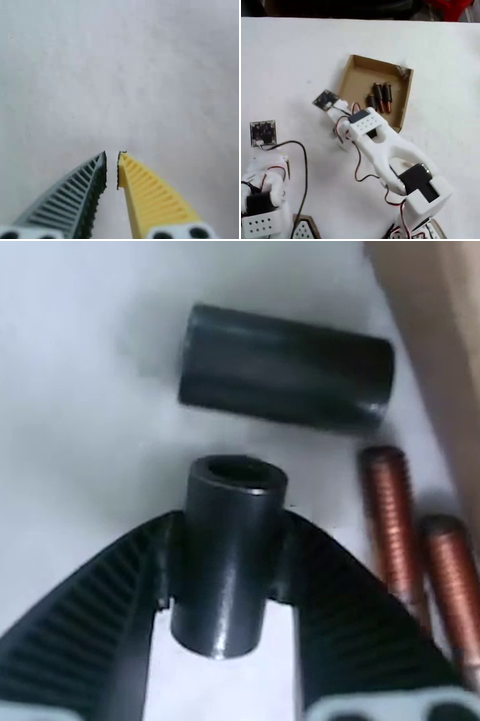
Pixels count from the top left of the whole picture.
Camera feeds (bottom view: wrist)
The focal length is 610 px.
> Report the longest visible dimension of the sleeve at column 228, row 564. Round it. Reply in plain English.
The maximum extent of the sleeve at column 228, row 564 is roughly 0.04 meters.
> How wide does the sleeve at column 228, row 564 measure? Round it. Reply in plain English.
The estimated width of the sleeve at column 228, row 564 is 0.02 meters.
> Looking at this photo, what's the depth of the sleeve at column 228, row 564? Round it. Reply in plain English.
The sleeve at column 228, row 564 has a depth from the camera of 0.12 meters.
